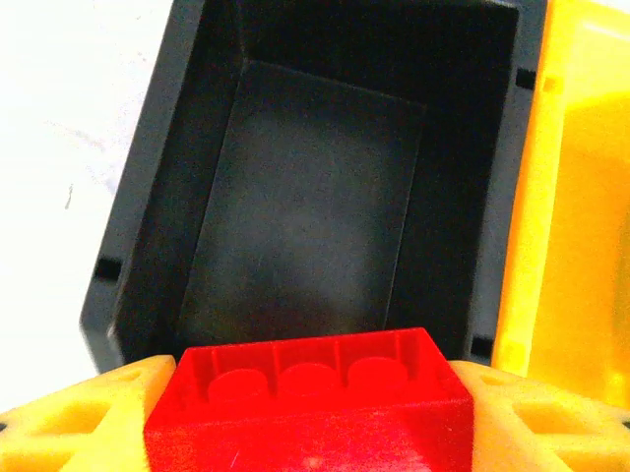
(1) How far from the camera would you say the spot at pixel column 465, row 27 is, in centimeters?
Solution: The camera is 14.3cm from the spot at pixel column 465, row 27.
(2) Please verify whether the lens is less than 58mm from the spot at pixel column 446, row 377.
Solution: no
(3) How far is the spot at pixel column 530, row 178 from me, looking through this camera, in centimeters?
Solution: I'd say 12.3cm.
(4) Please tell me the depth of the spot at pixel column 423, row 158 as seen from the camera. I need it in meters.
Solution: Roughly 0.190m.
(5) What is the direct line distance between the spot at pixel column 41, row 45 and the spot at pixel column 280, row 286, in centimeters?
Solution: Close to 16.8cm.
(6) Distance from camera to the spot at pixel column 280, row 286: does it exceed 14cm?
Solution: yes
